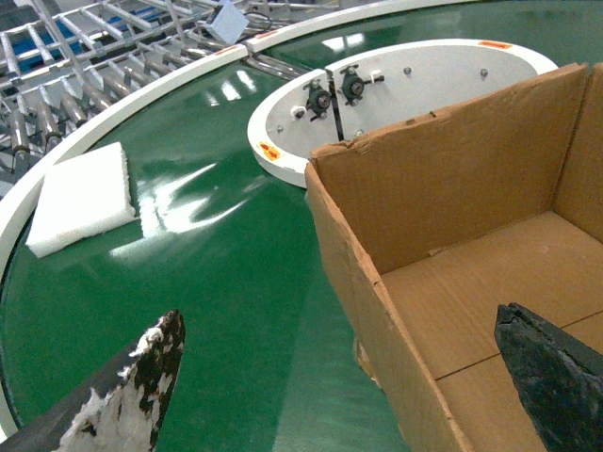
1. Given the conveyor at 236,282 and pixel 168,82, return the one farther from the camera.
Pixel 168,82 is the farther one.
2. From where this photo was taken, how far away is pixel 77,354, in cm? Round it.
Around 51 centimeters.
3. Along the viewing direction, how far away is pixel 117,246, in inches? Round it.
26 inches, roughly.
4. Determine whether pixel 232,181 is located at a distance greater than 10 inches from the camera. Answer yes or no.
Yes.
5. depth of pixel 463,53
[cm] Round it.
Roughly 91 centimeters from the viewpoint.
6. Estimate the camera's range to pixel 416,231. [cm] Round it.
About 45 centimeters.
